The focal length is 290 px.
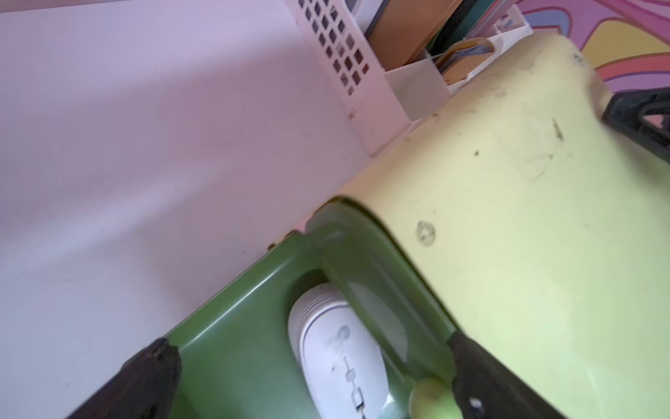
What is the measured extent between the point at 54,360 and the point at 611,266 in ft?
1.271

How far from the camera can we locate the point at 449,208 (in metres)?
0.129

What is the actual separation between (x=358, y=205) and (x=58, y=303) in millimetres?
280

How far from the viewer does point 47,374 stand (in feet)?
0.721

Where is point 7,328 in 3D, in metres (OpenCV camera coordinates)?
(-0.265, 0.090, 0.215)

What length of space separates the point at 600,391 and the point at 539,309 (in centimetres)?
4.6

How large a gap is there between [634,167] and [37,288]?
0.443m

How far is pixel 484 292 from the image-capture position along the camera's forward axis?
12.9cm

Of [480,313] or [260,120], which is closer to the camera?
[480,313]

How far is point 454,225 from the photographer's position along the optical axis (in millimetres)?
128

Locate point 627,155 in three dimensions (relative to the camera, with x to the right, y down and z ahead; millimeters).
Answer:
(174, -31, 188)

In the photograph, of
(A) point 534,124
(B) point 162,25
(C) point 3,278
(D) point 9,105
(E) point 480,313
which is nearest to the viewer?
(E) point 480,313

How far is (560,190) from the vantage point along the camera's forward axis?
0.158 metres

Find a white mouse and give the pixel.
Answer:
[339, 362]

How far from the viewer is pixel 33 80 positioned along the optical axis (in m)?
0.260

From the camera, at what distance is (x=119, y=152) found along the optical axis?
0.906 ft

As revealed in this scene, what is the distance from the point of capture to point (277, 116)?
1.176ft
